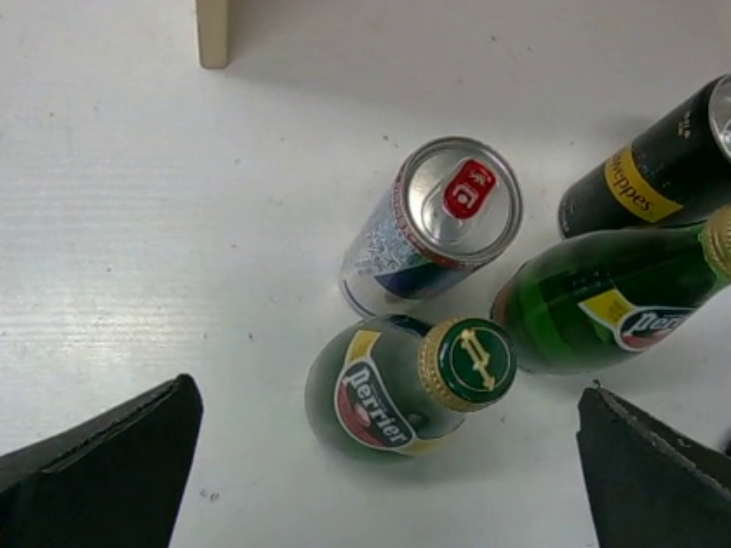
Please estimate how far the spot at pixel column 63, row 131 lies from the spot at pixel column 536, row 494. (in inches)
12.9 in
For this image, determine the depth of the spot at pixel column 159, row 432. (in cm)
12.9 cm
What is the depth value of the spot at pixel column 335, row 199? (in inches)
15.7 in
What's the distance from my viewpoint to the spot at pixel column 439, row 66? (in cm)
43.1 cm
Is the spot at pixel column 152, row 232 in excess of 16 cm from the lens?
Yes
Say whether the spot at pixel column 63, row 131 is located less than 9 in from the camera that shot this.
No
